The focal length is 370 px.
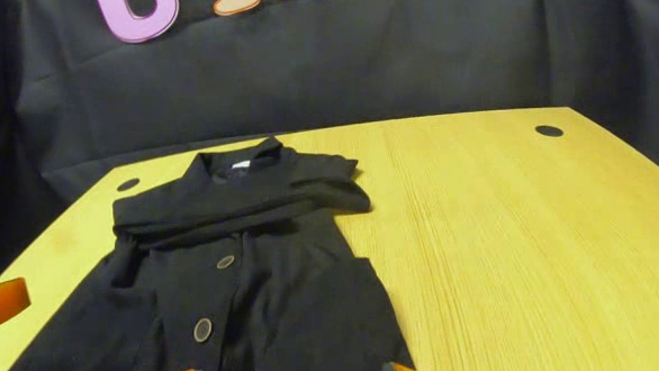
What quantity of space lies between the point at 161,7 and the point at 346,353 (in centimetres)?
97.5

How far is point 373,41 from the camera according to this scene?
782 mm

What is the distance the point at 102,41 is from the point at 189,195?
2.480 feet

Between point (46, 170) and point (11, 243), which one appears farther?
point (46, 170)

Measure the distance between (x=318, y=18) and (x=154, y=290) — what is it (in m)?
0.73

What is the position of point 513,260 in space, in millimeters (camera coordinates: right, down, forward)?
(183, 74, 327)

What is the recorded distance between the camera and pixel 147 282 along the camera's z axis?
13.63 inches

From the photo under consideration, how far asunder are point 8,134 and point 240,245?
1071mm

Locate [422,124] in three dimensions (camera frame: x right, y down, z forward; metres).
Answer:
(0.185, -0.142, 0.717)

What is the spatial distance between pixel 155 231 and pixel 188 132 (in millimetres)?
621

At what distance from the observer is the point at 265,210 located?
1.373 feet

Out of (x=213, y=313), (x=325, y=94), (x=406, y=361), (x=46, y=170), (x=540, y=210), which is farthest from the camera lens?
(x=46, y=170)

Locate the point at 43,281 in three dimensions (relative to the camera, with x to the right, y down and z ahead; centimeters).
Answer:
(-39.1, 13.3, 38.1)

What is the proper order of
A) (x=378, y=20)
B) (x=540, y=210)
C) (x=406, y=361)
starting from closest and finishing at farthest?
1. (x=406, y=361)
2. (x=540, y=210)
3. (x=378, y=20)

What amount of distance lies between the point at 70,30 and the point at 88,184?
23.22 inches

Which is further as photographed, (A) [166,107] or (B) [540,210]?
(A) [166,107]

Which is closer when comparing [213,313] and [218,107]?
[213,313]

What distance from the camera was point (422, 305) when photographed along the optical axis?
0.29 m

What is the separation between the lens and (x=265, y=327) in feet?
0.93

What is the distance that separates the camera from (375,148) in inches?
24.98

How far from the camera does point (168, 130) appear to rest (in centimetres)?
95.3

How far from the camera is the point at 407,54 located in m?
0.78

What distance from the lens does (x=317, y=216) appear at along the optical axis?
15.90 inches
